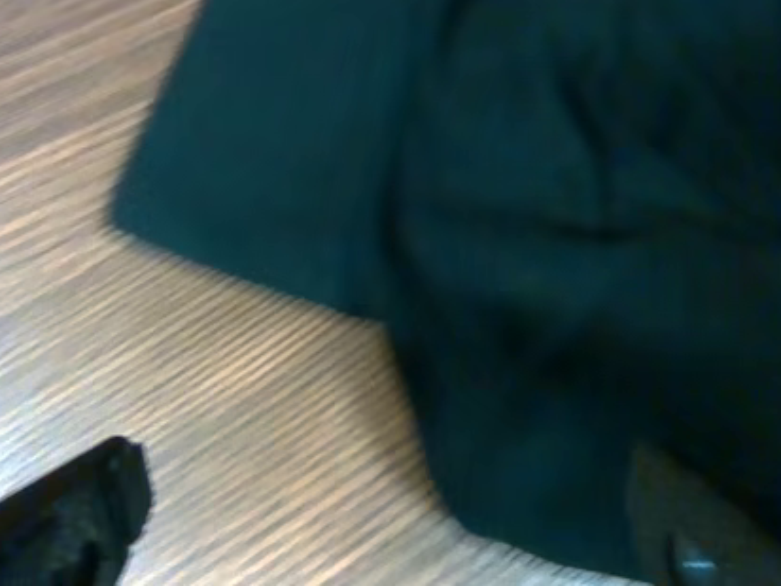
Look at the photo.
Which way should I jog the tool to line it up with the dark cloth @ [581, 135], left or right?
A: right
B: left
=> A
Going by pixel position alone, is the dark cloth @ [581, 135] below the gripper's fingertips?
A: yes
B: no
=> B
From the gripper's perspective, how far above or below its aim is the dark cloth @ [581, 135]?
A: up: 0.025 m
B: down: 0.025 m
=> A
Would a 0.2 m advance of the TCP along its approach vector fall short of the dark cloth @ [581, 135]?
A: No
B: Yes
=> A
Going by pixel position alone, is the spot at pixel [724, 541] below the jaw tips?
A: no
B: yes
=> B
